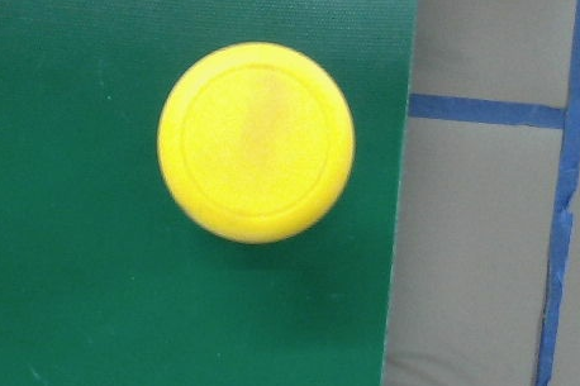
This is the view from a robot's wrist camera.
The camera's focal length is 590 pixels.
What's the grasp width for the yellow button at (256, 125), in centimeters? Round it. about 5 cm
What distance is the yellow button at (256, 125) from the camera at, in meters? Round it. about 0.14 m
